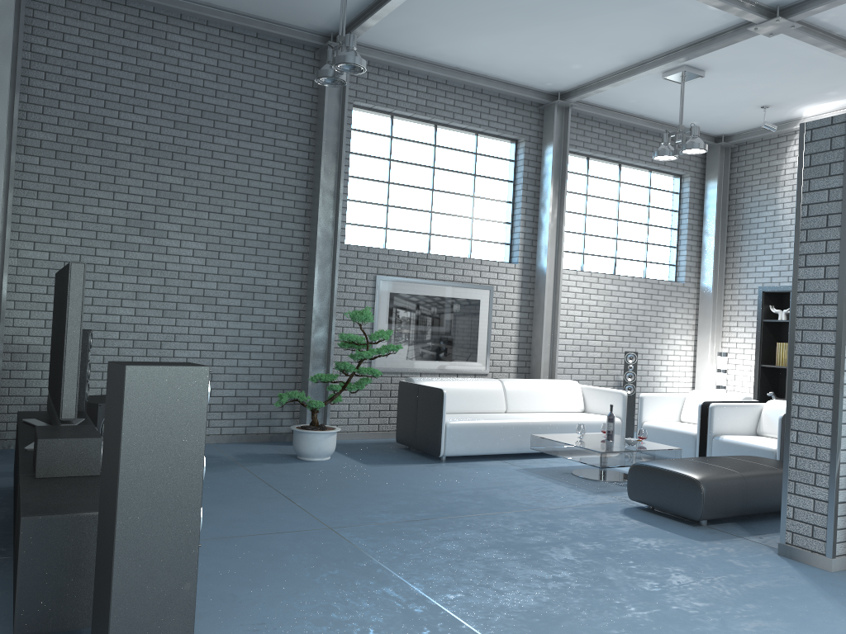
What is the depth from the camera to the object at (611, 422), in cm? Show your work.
Edges: (611, 404), (609, 441)
Physical span across the view ~ 31.8 cm
Span in the image = sqrt((611 - 609)**2 + (441 - 404)**2) = 37 px
Focal length ~ 730 px
Distance from the camera = focal length * physical span / span in the image = 730 * 31.8 / 37 = 627.4 cm
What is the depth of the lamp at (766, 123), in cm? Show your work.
Edges: (763, 105), (774, 132)
Physical span across the view ~ 34.0 cm
Span in the image = sqrt((774 - 763)**2 + (132 - 105)**2) = 29 px
Distance from the camera = focal length * physical span / span in the image = 730 * 34.0 / 29 = 855.9 cm
